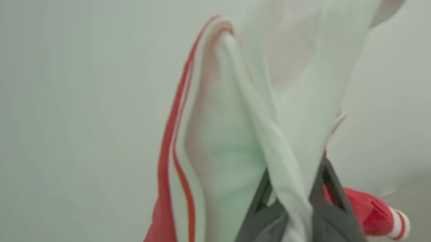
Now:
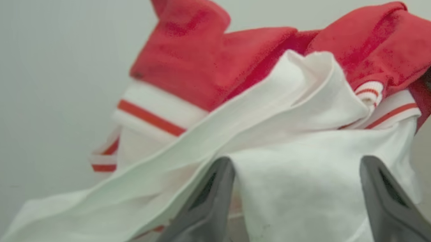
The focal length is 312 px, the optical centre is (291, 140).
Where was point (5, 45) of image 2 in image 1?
[133, 161]
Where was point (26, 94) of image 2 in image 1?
[143, 195]
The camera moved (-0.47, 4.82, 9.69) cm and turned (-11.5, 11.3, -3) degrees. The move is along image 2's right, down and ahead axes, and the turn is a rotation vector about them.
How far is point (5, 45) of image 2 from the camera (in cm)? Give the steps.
Same point in image 1: (133, 161)
Lens distortion: too large to triangulate
Depth by eye ≈ 45.2 cm
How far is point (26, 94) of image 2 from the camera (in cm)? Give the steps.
Same point in image 1: (143, 195)
Lens distortion: too large to triangulate
Depth by eye ≈ 50.0 cm
